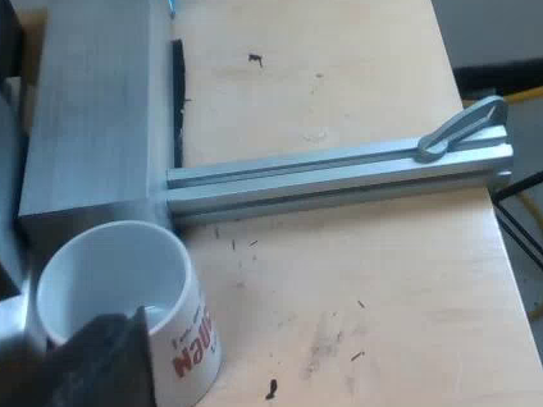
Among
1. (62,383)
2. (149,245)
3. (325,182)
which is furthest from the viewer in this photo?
(325,182)

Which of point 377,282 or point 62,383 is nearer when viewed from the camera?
point 62,383

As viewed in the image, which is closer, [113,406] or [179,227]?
[113,406]

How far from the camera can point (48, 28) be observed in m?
0.58

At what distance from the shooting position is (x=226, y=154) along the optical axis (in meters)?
0.59

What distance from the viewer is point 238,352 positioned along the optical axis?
489 mm

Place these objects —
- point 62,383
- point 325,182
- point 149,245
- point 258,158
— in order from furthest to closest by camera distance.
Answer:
point 258,158 > point 325,182 > point 149,245 > point 62,383

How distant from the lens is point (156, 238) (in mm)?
440

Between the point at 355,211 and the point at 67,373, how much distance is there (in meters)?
0.46

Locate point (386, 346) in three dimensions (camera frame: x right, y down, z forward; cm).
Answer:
(7.0, 8.8, 47.8)

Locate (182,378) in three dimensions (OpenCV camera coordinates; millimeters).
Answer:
(-49, 96, 441)

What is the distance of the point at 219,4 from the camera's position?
0.70 metres

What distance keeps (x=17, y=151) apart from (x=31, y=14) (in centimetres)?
24.5

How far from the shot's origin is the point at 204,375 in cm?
46.1

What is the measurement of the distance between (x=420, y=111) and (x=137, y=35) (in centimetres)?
21.8

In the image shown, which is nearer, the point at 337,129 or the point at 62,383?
the point at 62,383

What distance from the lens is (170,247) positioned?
1.424ft

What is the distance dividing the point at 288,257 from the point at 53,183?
156mm

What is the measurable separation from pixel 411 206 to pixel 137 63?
0.21 metres

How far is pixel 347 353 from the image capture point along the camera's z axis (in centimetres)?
47.9

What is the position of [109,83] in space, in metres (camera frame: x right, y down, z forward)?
(-0.109, -0.081, 0.537)

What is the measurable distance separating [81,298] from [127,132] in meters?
0.12

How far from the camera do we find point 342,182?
0.53m
